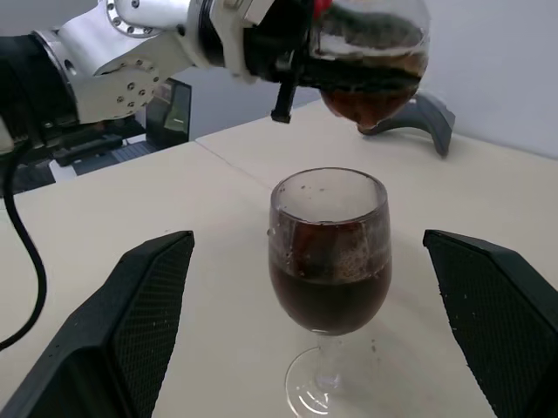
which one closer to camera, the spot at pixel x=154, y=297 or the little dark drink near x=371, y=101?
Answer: The spot at pixel x=154, y=297
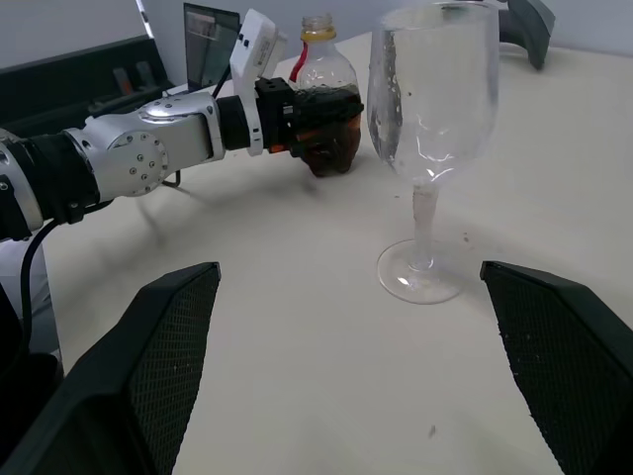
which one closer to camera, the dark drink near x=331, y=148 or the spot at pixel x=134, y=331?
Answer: The spot at pixel x=134, y=331
